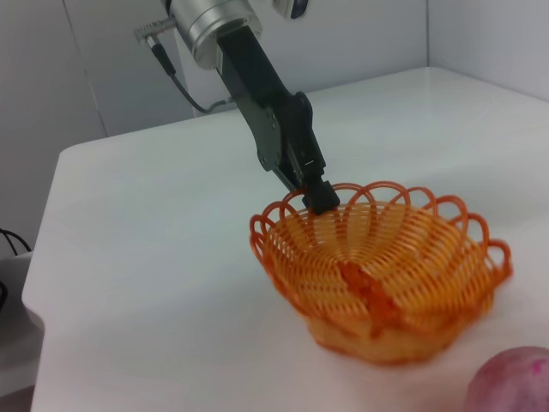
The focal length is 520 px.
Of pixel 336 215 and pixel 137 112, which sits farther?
pixel 137 112

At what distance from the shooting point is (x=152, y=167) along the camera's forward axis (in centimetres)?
63.4

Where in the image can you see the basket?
(385, 265)

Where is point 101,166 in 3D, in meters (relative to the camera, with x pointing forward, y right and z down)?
(0.662, -0.226, -0.052)

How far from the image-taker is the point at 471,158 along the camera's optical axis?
20.37 inches

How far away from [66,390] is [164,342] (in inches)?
2.42

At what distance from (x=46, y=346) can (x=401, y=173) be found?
0.34 meters

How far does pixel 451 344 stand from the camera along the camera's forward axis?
0.973ft

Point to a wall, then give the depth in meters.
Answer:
(85, 69), 1.053 meters

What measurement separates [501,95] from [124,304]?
54.2cm

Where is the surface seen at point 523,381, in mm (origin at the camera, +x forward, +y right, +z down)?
(211, 98, 70)

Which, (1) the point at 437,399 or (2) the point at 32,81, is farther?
(2) the point at 32,81

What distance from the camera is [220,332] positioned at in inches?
13.24

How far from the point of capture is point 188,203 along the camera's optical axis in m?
0.52

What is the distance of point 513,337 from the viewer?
0.29 meters

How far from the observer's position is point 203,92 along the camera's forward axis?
2.652 feet

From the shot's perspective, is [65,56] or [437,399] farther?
[65,56]

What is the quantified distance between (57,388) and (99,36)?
0.87 m

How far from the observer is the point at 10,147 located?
3.568ft
